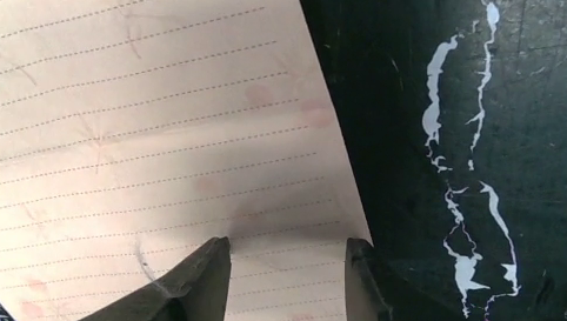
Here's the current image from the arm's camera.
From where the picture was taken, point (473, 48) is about 11.1cm away.
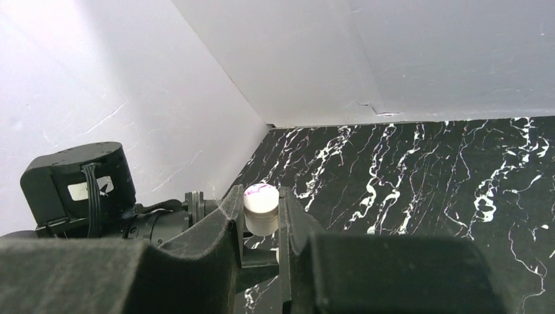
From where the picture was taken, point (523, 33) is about 38.6cm away.
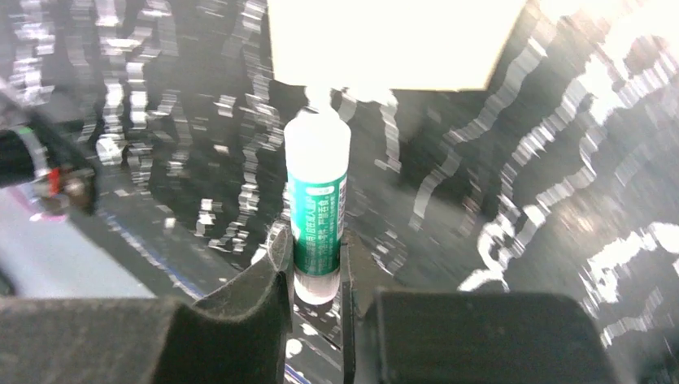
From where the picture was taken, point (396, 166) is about 21.3cm away.
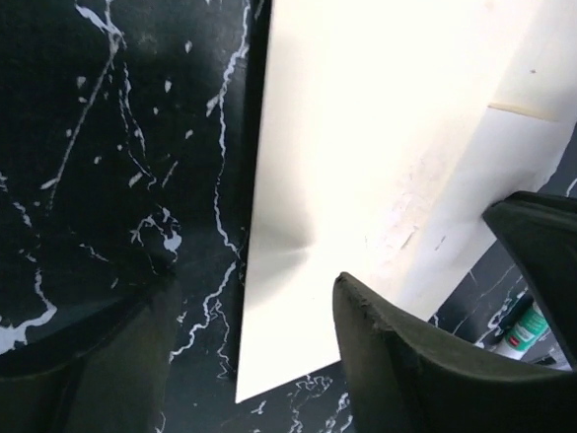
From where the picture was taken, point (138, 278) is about 13.9cm away.
